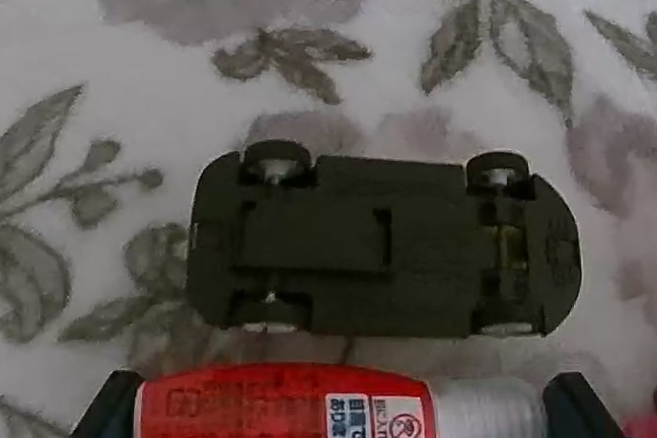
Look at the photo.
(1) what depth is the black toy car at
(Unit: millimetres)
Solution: 110 millimeters
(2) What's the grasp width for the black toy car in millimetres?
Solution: 33 millimeters
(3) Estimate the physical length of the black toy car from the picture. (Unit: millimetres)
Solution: 75 millimeters
